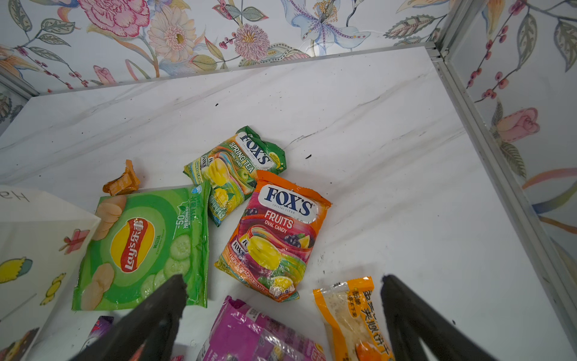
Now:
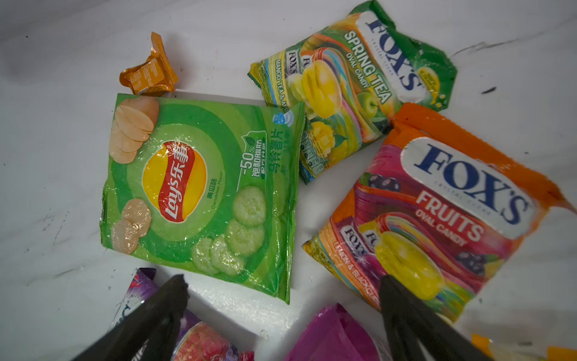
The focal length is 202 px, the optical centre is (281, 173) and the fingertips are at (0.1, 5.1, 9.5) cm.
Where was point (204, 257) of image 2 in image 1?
[149, 290]
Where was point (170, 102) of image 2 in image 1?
[133, 195]
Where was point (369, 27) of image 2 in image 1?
[241, 139]
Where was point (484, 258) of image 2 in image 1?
[297, 236]
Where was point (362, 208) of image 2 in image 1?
[241, 228]
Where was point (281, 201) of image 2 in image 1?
[197, 236]
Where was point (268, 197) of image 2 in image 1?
[191, 238]
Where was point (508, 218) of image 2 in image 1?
[303, 213]
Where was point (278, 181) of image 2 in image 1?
[194, 225]
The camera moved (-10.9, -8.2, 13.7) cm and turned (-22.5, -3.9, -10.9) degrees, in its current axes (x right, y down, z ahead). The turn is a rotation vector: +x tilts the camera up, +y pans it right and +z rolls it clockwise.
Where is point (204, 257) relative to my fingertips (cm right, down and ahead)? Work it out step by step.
Same point in image 1: (149, 290)
Lens distortion: small, but non-square pixels can throw off triangulation
Estimated depth ~ 20.2 cm
Right of the camera ~ -7.7 cm
Down from the camera ~ 7.9 cm
From the fingertips = (right, down, depth) - fingertips = (-7.7, 7.9, 20.2) - (0.1, 5.1, 9.5) = (-7.8, 2.8, 10.7) cm
Is that point where the fingertips would close? no
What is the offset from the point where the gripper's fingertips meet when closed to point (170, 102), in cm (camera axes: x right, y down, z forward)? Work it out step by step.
Same point in image 1: (133, 195)
Lens distortion: small
With the camera's turn undone = (133, 195) rotated by (22.5, 3.9, 10.9) degrees = (151, 87)
Parallax in x = 151 - 170 = -19 px
Pixels from centre = 151 - 281 = -130 px
Depth = (focal length * move right - pixels from centre * move ahead) / parallax = (202 * (-10.9) - (-130) * 13.7) / (-19) = (-2201.8 - (-1781)) / (-19) = -420.8 / (-19) = 22.1 cm
Right of the camera ~ -12.2 cm
Down from the camera ~ -7.2 cm
From the fingertips = (right, down, depth) - fingertips = (-12.2, -7.2, 22.1) - (0.1, 5.1, 9.5) = (-12.3, -12.3, 12.6) cm
Is that point where the fingertips would close? no
